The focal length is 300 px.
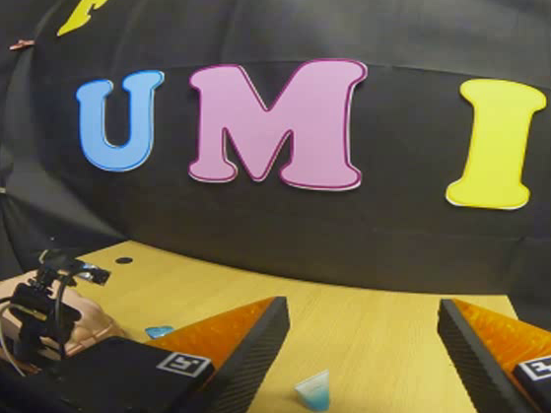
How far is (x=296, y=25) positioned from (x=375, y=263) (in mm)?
597

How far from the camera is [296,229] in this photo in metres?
0.644

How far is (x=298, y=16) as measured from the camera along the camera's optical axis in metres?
0.482

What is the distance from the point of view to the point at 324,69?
497mm

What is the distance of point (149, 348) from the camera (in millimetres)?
86

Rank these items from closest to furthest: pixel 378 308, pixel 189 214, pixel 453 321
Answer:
pixel 453 321 → pixel 378 308 → pixel 189 214

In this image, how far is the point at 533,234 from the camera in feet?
1.446

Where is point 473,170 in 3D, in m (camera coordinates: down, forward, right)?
(-0.078, 0.457, 0.357)

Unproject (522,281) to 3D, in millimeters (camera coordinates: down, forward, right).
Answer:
(207, 484, 547)

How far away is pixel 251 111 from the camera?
57.9 centimetres

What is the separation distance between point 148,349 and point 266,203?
565mm

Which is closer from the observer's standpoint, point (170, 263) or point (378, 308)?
point (378, 308)

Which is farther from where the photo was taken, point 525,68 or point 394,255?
point 394,255

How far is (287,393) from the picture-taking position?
0.359m

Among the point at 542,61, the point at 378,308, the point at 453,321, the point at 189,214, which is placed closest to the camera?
the point at 453,321

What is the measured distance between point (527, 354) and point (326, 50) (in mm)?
581

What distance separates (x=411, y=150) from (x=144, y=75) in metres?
0.697

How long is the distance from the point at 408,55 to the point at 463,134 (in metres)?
0.197

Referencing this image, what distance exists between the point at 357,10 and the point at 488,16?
26.3 centimetres

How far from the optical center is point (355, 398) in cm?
33.2

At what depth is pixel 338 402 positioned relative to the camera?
0.327 metres

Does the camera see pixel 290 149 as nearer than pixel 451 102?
No

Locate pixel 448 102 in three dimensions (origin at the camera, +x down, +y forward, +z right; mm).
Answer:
(-216, 434, 295)
